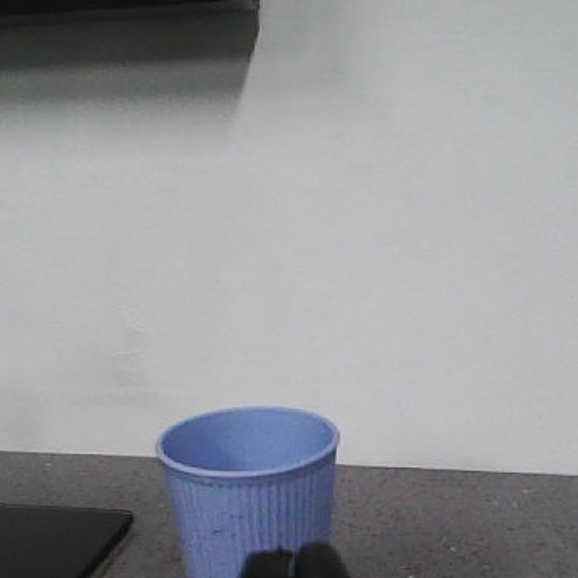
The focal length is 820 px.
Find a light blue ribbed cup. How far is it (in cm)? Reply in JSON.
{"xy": [242, 451], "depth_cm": 40.3}
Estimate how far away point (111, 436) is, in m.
0.630
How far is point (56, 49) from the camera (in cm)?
54.2
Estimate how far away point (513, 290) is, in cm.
53.4
